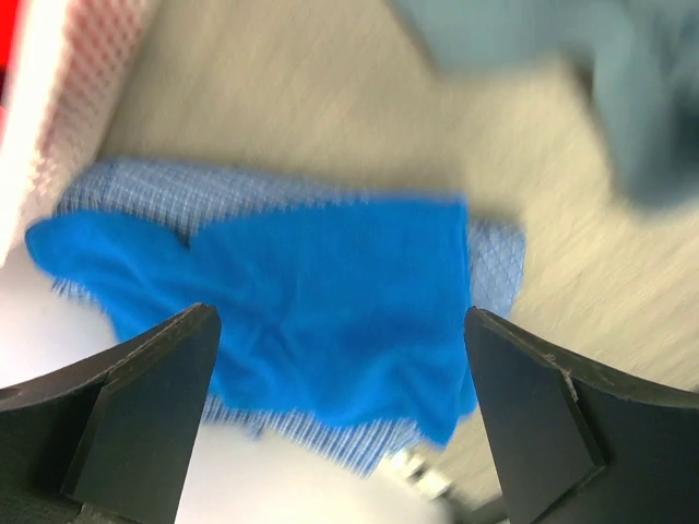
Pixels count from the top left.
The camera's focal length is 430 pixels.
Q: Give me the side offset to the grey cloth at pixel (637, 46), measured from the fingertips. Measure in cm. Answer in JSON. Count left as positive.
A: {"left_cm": -13}
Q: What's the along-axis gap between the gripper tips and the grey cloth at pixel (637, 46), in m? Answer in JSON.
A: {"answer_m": 0.11}
